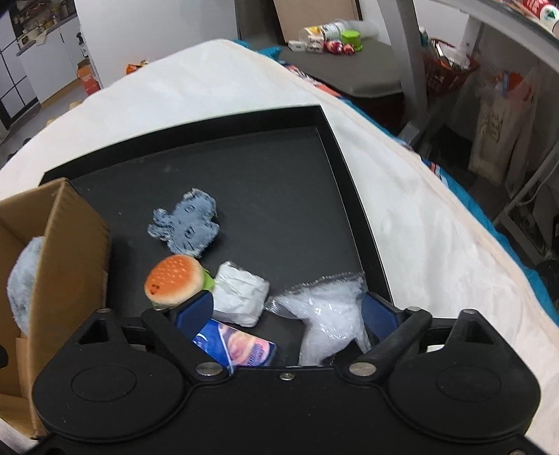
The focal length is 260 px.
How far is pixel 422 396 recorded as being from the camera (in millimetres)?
42

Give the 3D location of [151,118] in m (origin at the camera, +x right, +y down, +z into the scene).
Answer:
(-0.208, -0.175, 0.339)

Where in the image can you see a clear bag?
[332, 311]

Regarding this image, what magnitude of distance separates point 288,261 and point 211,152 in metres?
0.156

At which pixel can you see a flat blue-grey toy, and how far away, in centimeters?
[186,225], 21.2 centimeters

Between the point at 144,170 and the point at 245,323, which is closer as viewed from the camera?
the point at 245,323

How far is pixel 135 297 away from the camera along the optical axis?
0.198 meters

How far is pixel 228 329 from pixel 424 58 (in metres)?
0.520

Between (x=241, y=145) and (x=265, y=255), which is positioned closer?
(x=265, y=255)

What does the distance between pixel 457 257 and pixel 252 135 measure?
0.255 metres

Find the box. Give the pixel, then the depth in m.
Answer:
(70,252), 0.145 m

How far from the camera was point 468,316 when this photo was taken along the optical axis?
7.4 centimetres

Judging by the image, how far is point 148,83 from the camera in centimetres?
41.3

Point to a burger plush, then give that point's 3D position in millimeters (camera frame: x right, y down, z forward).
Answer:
[174, 280], at (-79, 35, 171)

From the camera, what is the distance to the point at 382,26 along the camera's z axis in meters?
0.593

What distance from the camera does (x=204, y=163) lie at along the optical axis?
0.883 feet

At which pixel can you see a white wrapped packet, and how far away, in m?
[239, 294], 0.177 m

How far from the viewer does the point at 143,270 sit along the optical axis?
8.28 inches

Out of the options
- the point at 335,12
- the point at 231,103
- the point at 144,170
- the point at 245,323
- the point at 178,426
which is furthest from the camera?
the point at 335,12

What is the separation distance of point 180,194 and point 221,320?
0.140m

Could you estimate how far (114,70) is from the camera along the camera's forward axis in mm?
969

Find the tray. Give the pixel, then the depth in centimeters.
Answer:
(279, 174), 25.9 centimeters

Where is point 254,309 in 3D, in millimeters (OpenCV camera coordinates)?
(-22, 55, 177)
